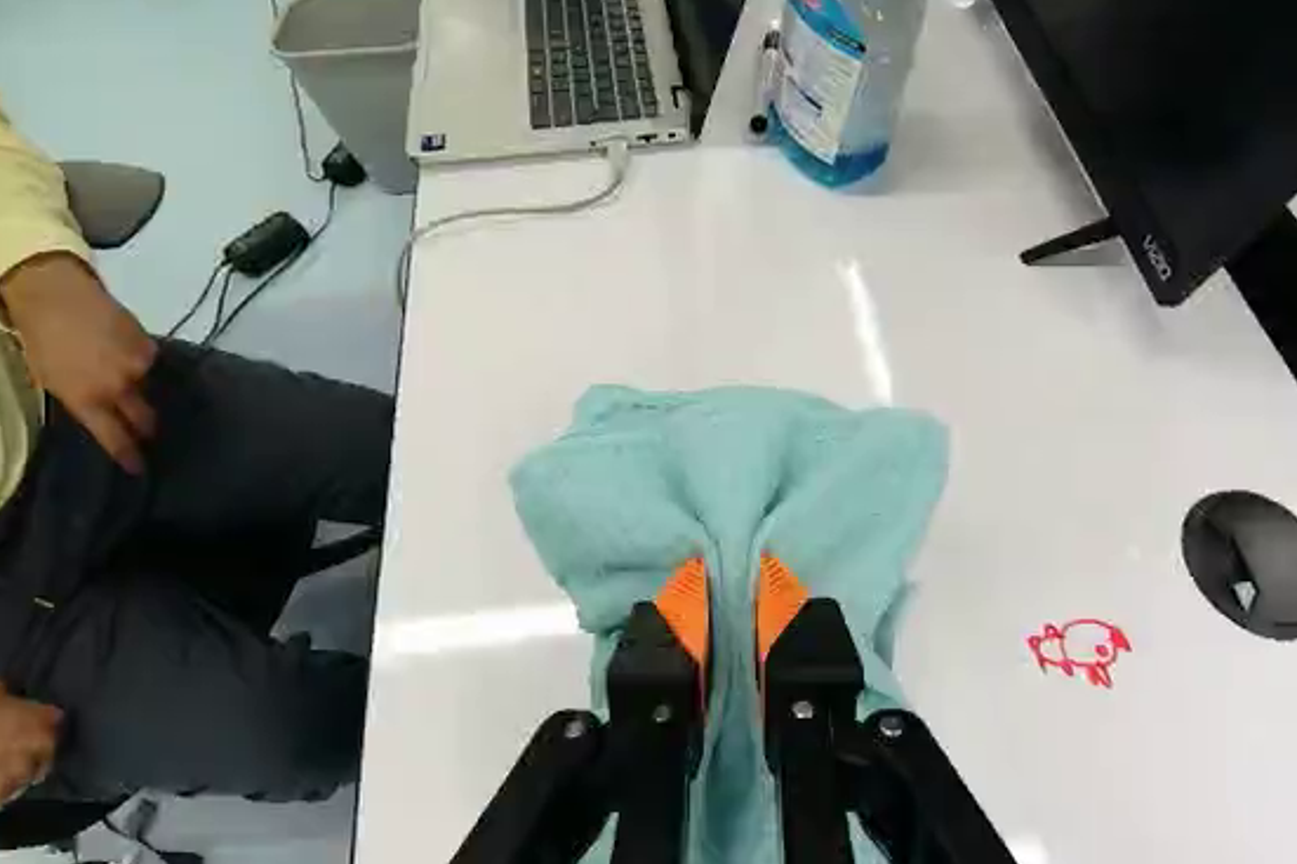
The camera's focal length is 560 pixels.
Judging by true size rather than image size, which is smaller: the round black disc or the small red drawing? small red drawing
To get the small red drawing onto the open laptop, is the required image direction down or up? up
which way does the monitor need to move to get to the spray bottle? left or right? left
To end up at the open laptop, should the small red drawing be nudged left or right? left
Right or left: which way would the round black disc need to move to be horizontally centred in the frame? left
